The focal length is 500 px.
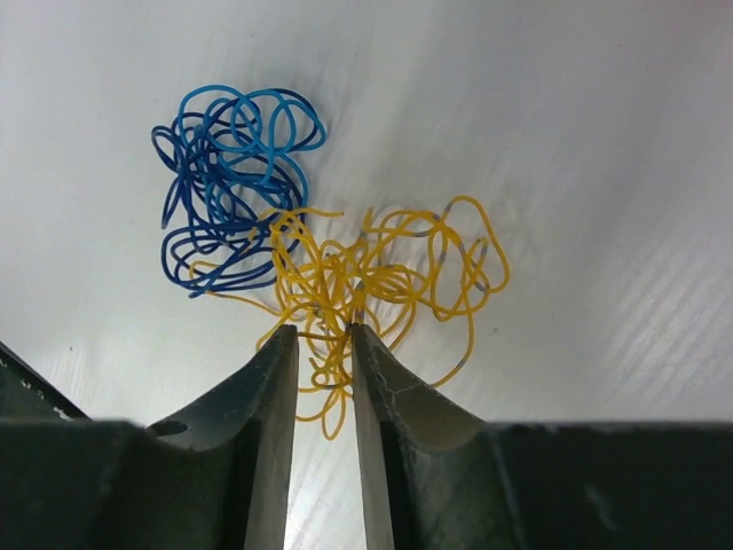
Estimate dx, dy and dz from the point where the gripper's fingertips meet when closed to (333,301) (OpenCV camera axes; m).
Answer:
(0.001, -0.007, 0.038)

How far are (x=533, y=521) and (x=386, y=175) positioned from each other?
0.541ft

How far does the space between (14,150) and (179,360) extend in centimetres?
16.5

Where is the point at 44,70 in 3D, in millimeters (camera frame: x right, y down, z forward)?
(-176, -112, 255)

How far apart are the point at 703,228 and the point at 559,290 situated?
43 millimetres

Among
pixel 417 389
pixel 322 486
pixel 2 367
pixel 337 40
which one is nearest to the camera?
pixel 417 389

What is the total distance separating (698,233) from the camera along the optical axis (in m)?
0.152

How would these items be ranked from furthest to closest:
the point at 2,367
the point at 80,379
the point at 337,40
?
the point at 2,367 → the point at 80,379 → the point at 337,40

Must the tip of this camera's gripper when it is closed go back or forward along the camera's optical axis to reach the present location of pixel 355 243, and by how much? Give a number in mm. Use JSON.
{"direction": "forward", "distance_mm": 45}

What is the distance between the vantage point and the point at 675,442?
0.035 metres

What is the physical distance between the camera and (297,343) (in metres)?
0.127

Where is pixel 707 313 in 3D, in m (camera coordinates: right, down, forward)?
(0.101, 0.011, 0.154)

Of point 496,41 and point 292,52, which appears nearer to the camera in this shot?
point 496,41

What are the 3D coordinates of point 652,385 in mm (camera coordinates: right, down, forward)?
(90, 35, 162)

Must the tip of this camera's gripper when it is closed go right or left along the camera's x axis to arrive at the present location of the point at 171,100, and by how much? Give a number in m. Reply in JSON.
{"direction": "left", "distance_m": 0.077}

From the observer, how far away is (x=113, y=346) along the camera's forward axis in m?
0.261

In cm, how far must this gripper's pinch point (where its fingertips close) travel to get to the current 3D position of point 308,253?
5.5

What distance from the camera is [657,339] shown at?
0.525ft

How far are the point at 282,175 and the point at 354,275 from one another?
50mm

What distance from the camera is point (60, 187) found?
0.858 ft

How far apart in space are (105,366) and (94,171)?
10.7cm

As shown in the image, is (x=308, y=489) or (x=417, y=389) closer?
(x=417, y=389)

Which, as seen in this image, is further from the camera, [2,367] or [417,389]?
[2,367]

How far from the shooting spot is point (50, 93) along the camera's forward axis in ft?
0.835

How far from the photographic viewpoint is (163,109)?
226 millimetres

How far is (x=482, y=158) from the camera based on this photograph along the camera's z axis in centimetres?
17.3

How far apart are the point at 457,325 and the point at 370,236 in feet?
0.153
